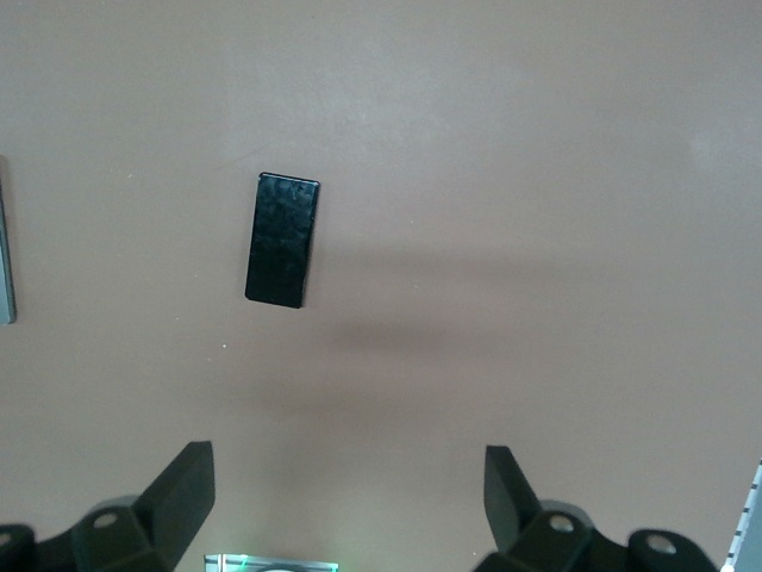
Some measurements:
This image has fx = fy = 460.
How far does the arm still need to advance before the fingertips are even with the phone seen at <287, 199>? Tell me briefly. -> Close to 40.3 cm.
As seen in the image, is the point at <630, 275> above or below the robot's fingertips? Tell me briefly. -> In the image, the point at <630, 275> is above the robot's fingertips.
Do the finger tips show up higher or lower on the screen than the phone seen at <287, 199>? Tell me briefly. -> The finger tips are lower in the picture.
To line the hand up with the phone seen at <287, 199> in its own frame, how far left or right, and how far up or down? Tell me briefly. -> Go 10.0 cm left and 11.9 cm up.
